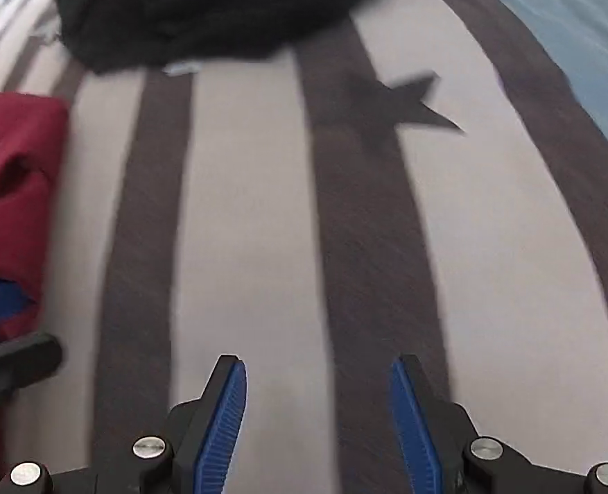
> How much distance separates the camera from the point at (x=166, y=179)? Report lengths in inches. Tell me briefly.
The camera depth at the point at (x=166, y=179) is 8 inches.
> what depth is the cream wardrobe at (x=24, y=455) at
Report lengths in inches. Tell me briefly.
No cream wardrobe in view, so I can't say.
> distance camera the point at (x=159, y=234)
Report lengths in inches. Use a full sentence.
The range from the camera to the point at (x=159, y=234) is 8 inches.
